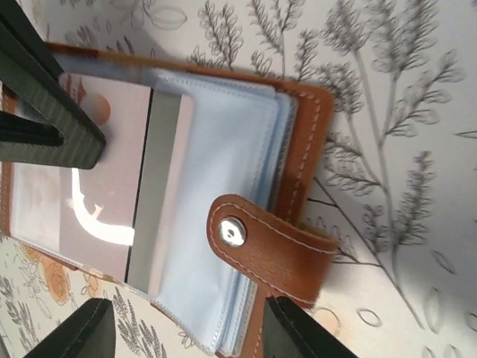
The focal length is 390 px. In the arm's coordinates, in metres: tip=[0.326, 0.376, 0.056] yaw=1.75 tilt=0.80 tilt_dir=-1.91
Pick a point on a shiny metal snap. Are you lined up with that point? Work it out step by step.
Shiny metal snap: pixel (232, 231)
Spot straight below the gripper: (253, 289)
Gap right in the image ≈ -0.006 m
Gap up in the image ≈ 0.016 m
Image right, in the arm's axes = (cos(yaw), sin(yaw)) = (cos(1.75), sin(1.75)) = (-0.178, 0.984)
Image up, in the arm's axes = (-sin(yaw), cos(yaw)) = (-0.984, -0.178)
Move = gap right · image right + gap up · image up = -0.006 · (-0.178, 0.984) + 0.016 · (-0.984, -0.178) = (-0.015, -0.009) m
New position = tip + move = (0.326, 0.376) + (-0.015, -0.009) = (0.311, 0.367) m
Length of the move = √((-0.015)² + (-0.009)²) = 0.017 m
Lined up (within 0.02 m)? 0.017 < 0.02, so yes
